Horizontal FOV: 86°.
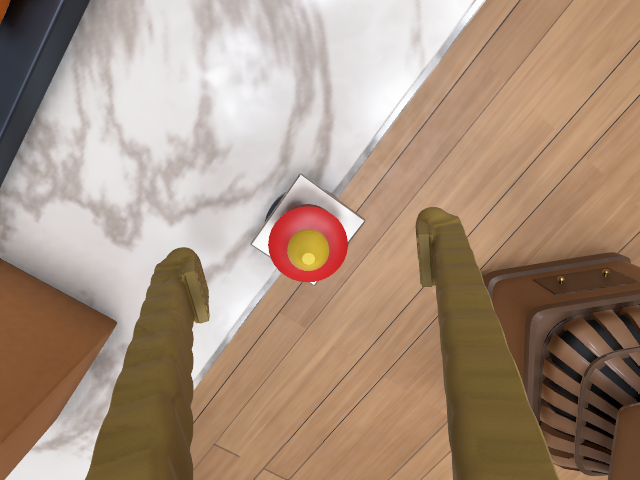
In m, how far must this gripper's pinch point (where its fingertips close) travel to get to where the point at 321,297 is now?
1.10

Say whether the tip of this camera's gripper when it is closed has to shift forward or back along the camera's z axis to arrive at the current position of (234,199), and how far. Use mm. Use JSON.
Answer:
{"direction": "forward", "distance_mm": 43}

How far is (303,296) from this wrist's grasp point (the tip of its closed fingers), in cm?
109.7

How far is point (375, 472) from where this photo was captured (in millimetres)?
1596

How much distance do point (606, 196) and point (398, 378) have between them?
3.397 ft

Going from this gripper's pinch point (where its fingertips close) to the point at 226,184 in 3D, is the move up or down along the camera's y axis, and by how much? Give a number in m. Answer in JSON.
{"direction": "up", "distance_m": 0.054}

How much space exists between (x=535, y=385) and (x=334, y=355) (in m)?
0.69

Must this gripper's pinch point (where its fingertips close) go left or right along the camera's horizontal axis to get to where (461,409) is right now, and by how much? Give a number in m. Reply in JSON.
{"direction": "right", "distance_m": 0.039}

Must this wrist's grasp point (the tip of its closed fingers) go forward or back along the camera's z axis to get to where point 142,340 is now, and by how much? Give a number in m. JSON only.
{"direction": "back", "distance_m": 0.103}

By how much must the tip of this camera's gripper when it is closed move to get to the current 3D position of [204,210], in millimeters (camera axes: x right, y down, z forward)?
(-86, -34, 44)

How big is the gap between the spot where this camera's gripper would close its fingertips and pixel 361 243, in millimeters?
1034

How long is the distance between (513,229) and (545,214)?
0.12 m

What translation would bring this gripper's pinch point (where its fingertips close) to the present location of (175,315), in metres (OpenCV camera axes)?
(-0.056, 0.022, -0.085)

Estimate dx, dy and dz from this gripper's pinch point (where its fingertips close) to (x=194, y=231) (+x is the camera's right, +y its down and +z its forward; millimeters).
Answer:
(-96, -17, 49)

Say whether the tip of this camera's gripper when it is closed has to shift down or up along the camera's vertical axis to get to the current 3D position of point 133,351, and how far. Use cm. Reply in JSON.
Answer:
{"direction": "down", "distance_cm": 2.9}

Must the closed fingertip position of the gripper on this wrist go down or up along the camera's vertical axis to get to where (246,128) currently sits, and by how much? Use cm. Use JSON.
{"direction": "up", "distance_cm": 9.4}

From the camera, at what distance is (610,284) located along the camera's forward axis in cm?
107.2

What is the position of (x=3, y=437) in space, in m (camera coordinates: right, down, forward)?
(-0.172, 0.108, 0.188)

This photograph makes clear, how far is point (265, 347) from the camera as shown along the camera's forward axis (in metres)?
1.37

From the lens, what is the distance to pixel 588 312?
988mm
